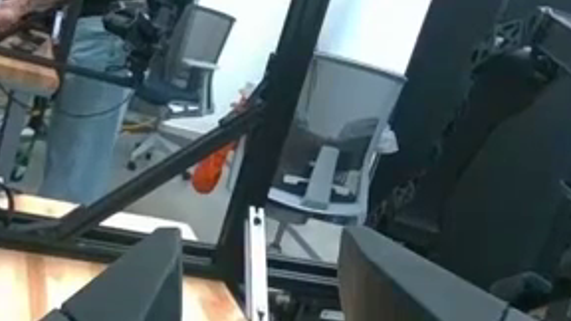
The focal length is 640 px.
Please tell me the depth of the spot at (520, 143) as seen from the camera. Close to 236.7cm.
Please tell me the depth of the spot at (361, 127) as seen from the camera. Close to 250.4cm.
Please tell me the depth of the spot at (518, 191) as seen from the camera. Close to 231.5cm.
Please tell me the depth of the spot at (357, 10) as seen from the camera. Close to 384.1cm.
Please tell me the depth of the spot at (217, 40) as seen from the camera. Close to 352.6cm.
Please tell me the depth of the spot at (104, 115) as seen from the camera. Close to 216.0cm.
